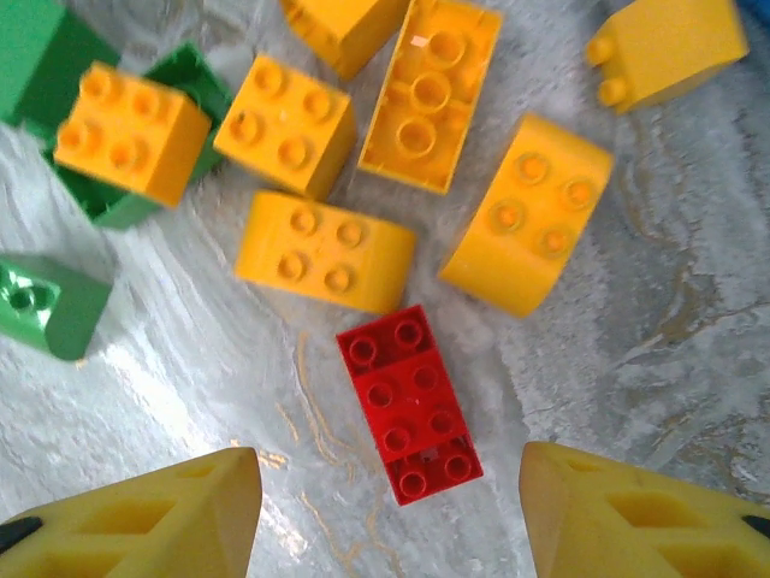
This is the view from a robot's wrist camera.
- If I want a cropped picture showing the red lego brick at [373, 346] without the orange-yellow brick at [509, 259], should I cut from the right or left side?
A) right
B) left
- A
- Reading the scene left to right like a line of text, which comes first, the orange-yellow brick at [509, 259] or the red lego brick at [373, 346]?
A) the red lego brick
B) the orange-yellow brick
- A
- If the items were listed from top to bottom as they appear in the image, would the orange-yellow brick at [509, 259] come after the red lego brick at [373, 346]?
A) no
B) yes
- A
- With y growing downward, would a filter keeping objects whose y is smaller than the y of the red lego brick at [373, 346] keep the orange-yellow brick at [509, 259]?
A) yes
B) no
- A
